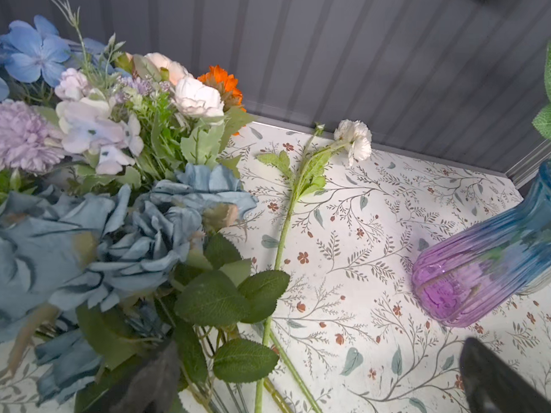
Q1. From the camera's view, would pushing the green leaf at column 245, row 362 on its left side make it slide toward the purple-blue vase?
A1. yes

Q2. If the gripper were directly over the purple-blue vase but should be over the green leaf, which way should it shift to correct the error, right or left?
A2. left

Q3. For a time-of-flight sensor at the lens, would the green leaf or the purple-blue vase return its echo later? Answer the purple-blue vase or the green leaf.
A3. the purple-blue vase

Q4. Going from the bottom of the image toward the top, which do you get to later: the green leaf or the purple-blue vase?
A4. the purple-blue vase

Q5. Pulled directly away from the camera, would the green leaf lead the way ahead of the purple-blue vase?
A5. no

